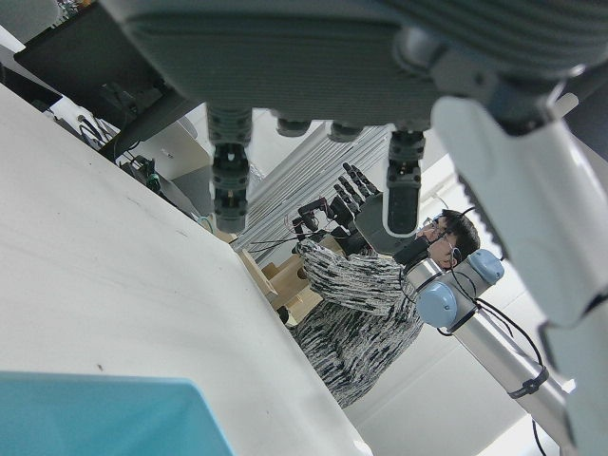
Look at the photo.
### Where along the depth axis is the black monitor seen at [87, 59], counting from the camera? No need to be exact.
approx. 853 millimetres

